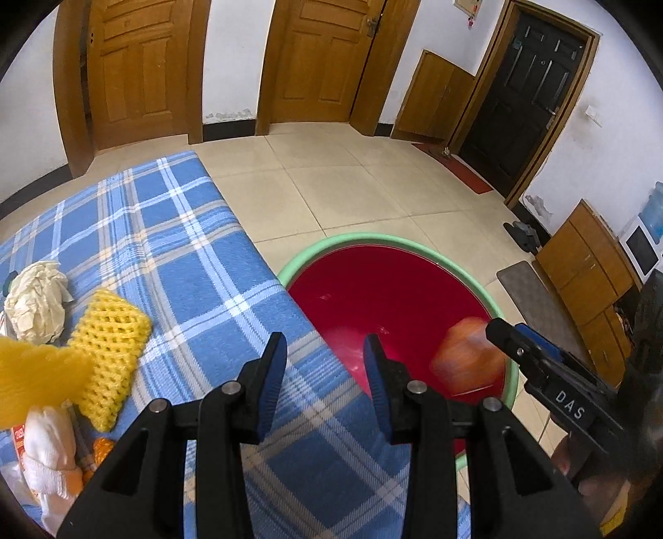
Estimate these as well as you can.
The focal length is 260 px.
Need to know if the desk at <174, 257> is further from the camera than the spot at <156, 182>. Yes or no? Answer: No
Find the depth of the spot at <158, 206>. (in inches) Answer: Around 7.8 in
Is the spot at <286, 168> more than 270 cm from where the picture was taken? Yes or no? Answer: No
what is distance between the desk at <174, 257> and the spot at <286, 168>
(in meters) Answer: Around 1.250 m
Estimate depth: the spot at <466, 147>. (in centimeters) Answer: Around 211.4 cm
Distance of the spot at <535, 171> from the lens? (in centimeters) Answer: Around 144.3 cm
